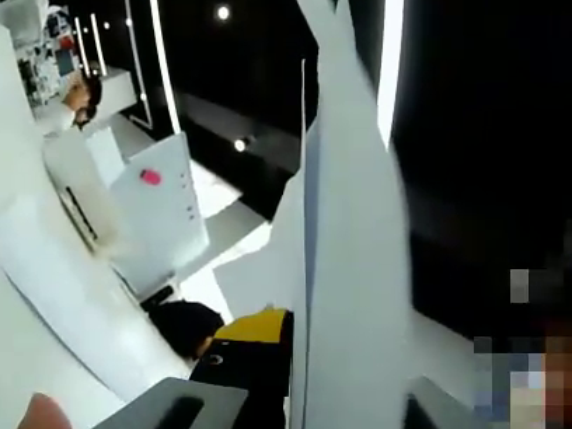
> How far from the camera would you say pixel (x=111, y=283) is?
Approximately 78.0 cm.
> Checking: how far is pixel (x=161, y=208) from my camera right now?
About 145.1 cm from the camera.
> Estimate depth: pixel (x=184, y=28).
About 320.8 cm.
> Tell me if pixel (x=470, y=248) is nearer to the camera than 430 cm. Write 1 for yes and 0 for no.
1
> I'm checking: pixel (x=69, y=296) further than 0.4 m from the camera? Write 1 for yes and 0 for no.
0
